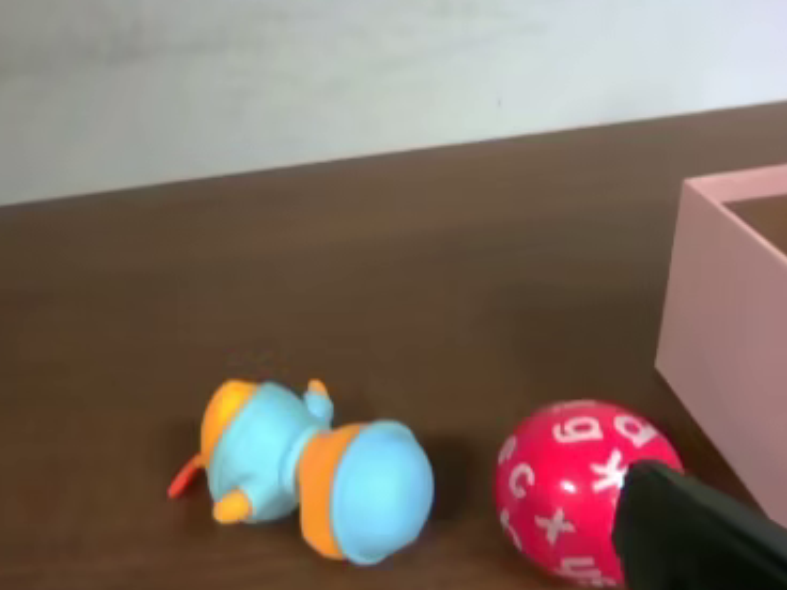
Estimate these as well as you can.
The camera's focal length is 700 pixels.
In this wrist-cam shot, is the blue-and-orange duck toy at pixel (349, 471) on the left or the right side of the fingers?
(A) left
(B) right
(B)
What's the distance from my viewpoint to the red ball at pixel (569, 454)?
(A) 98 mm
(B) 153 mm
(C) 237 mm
(C)
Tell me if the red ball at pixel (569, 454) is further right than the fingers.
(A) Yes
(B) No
(A)
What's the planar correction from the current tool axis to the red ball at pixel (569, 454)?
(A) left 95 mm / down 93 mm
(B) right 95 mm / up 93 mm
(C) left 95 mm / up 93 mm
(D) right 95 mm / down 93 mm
(D)
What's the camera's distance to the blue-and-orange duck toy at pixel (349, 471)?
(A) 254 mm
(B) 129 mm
(A)
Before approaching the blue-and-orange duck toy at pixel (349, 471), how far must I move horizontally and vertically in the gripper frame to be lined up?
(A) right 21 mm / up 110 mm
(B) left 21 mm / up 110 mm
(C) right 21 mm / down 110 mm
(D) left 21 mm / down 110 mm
(C)
